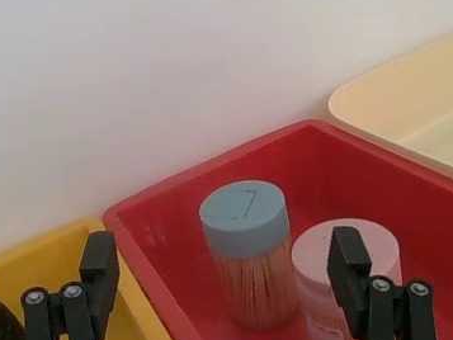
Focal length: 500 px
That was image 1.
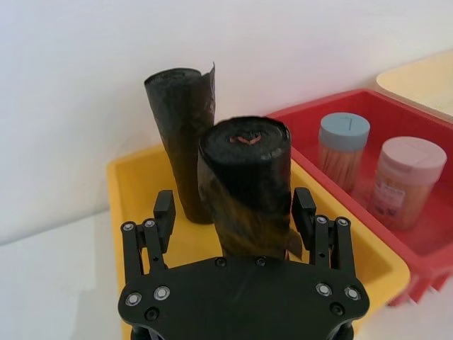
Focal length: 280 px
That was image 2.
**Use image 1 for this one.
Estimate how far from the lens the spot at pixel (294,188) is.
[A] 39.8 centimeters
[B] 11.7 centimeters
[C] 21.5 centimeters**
A

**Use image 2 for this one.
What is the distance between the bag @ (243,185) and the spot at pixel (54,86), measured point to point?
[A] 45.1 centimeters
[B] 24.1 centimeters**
B

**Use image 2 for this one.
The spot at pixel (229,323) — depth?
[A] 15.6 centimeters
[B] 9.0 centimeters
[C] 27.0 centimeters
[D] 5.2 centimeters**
B

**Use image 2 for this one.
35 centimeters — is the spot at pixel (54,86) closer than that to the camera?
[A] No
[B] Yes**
B

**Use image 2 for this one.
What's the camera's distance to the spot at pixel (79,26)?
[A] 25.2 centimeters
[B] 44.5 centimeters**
A

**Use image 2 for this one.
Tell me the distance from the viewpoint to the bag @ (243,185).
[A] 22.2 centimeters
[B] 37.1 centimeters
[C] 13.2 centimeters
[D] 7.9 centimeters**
C

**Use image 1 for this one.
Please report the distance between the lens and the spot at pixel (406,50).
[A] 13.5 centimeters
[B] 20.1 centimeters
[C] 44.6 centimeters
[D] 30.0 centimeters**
C

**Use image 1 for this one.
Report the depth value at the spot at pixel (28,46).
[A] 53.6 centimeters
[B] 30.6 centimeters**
B

